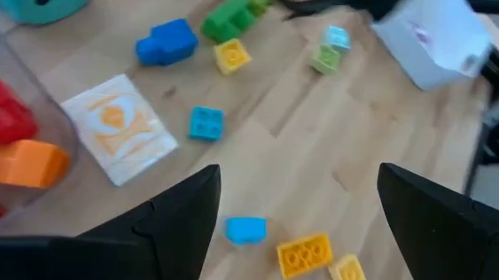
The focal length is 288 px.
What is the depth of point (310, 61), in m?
0.414
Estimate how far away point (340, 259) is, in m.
0.354
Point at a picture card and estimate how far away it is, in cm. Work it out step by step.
Position in the image: (122, 127)
Opposite edges: (90, 89), (147, 167)
Size in the image = √((147 − 90)² + (167 − 89)²) = 97 px
Actual size ≈ 9.2 cm
Depth = focal length × actual size ÷ size in the image = 288 × 9.2 ÷ 97 = 27.3 cm
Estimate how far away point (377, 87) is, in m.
0.459
